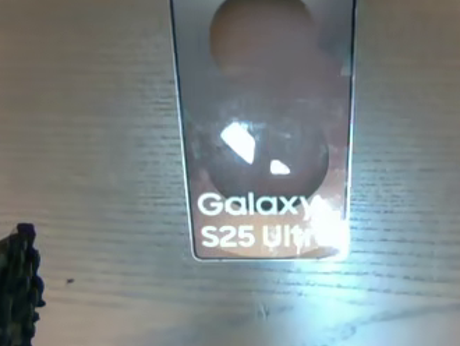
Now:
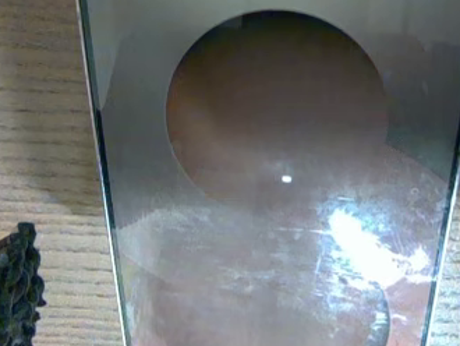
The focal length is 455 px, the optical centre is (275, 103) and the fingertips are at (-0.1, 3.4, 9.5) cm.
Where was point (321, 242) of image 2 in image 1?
[288, 105]
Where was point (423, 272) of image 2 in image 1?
[343, 121]
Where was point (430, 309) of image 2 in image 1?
[348, 143]
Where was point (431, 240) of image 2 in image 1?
[345, 102]
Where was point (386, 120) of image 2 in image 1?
[315, 40]
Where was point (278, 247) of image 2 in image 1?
[266, 109]
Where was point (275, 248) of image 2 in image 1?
[264, 109]
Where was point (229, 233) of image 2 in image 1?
[240, 102]
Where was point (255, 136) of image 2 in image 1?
[253, 50]
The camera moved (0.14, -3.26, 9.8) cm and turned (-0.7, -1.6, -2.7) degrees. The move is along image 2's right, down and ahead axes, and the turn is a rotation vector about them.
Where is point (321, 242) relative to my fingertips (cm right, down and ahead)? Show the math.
Same point in image 1: (288, 105)
Lens distortion: small
Corrected for the turn = (288, 105) rotated by (0.7, 1.6, 2.7) degrees = (301, 100)
Shift in y = 100 - 242 = -142 px
Pixels from centre = 100 - 103 = -3 px
Depth = (focal length * move down - pixels from centre * move ahead) / shift = (455 * (-3.26) - (-3) * 9.8) / (-142) = (-1483.3 - (-29.4)) / (-142) = -1453.9 / (-142) = 10.2 cm
Right of the camera = (x - centre x) * depth / focal length = (321 - 275) * 10.2 / 455 = 1.0 cm
Down from the camera = (y - centre y) * depth / focal length = (242 - 103) * 10.2 / 455 = 3.1 cm
From the fingertips = (right, down, depth) - fingertips = (1.0, 3.1, 10.2) - (-0.1, 3.4, 9.5) = (1.1, -0.3, 0.7) cm
Would the fingertips close on that exact spot? maybe
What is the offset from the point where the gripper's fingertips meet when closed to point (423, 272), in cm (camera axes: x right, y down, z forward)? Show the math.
Same point in image 1: (343, 121)
Lens distortion: small
Corrected for the turn = (343, 121) rotated by (0.7, 1.6, 2.7) degrees = (355, 119)
Shift in y = 119 - 272 = -153 px
Pixels from centre = 119 - 103 = 16 px
Depth = (focal length * move down - pixels from centre * move ahead) / shift = (455 * (-3.26) - 16 * 9.8) / (-153) = (-1483.3 - 156.8) / (-153) = -1640.1 / (-153) = 10.7 cm
Right of the camera = (x - centre x) * depth / focal length = (423 - 275) * 10.7 / 455 = 3.5 cm
Down from the camera = (y - centre y) * depth / focal length = (272 - 103) * 10.7 / 455 = 4.0 cm
From the fingertips = (right, down, depth) - fingertips = (3.5, 4.0, 10.7) - (-0.1, 3.4, 9.5) = (3.6, 0.6, 1.2) cm
Would the fingertips close on that exact spot? maybe
